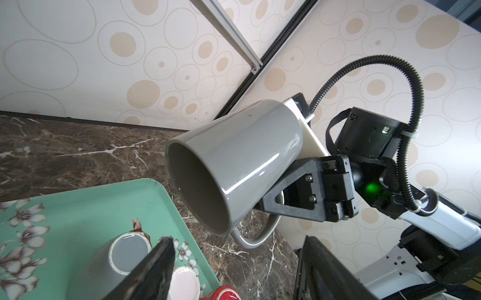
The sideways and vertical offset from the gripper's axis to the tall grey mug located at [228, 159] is 0.7 cm left and 3.4 cm up.
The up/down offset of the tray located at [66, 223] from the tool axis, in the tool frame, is 14.0 cm down.
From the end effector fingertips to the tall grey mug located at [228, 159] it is 4.7 cm.
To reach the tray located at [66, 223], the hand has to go left.
